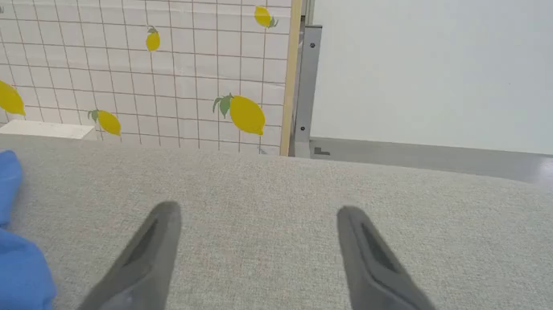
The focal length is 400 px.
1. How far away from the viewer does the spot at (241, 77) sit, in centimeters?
86.3 centimetres
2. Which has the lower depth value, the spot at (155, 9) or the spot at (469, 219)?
the spot at (469, 219)
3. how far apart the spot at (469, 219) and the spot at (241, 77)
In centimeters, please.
62.3 centimetres
